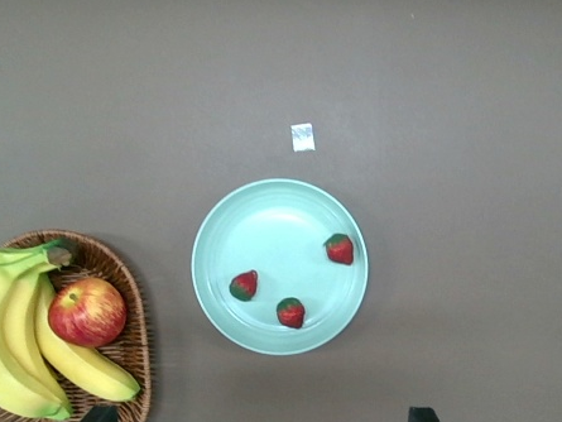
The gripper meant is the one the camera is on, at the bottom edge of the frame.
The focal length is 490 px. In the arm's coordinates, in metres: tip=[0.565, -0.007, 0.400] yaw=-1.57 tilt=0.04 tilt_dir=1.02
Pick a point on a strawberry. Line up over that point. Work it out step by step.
Strawberry: at (289, 308)
Where the gripper would land: (300, 263)
Gap right in the image ~ -0.013 m
Gap up in the image ~ -0.048 m
Image right, in the arm's axes = (cos(yaw), sin(yaw)) = (cos(-1.57), sin(-1.57)) = (0.001, -1.000)
Image up, in the arm's axes = (-sin(yaw), cos(yaw)) = (1.000, 0.001)
Move = gap right * image right + gap up * image up = -0.013 * (0.001, -1.000) + (-0.048) * (1.000, 0.001) = (-0.048, 0.013) m
Goal = tip + move = (0.565, -0.007) + (-0.048, 0.013) = (0.517, 0.006) m
Length of the move = sqrt((-0.048)**2 + 0.013**2) = 0.050 m
Already lined up (within 0.02 m)? 0.050 >= 0.02, so no
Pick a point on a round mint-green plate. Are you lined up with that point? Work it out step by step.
Round mint-green plate: at (270, 228)
Where the gripper would land: (300, 263)
Gap right in the image ~ -0.034 m
Gap up in the image ~ 0.042 m
Image right, in the arm's axes = (cos(yaw), sin(yaw)) = (cos(-1.57), sin(-1.57)) = (0.001, -1.000)
Image up, in the arm's axes = (-sin(yaw), cos(yaw)) = (1.000, 0.001)
Move = gap right * image right + gap up * image up = -0.034 * (0.001, -1.000) + 0.042 * (1.000, 0.001) = (0.042, 0.034) m
Goal = tip + move = (0.565, -0.007) + (0.042, 0.034) = (0.607, 0.027) m
Length of the move = sqrt(0.042**2 + 0.034**2) = 0.054 m
Lined up (within 0.02 m)? 0.054 >= 0.02, so no
